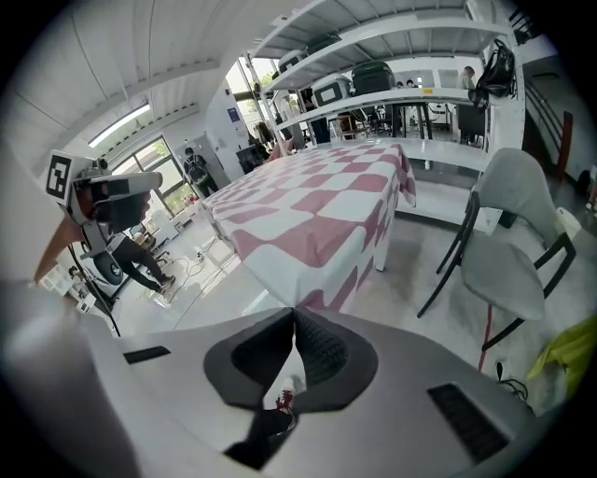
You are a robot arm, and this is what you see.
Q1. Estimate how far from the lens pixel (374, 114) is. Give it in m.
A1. 3.281 metres

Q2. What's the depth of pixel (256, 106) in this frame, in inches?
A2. 149.1 inches

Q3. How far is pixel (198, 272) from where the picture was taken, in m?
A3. 1.539 metres

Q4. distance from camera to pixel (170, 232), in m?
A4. 2.906 metres

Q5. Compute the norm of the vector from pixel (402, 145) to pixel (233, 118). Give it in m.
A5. 4.716 metres

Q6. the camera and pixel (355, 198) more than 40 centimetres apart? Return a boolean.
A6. false

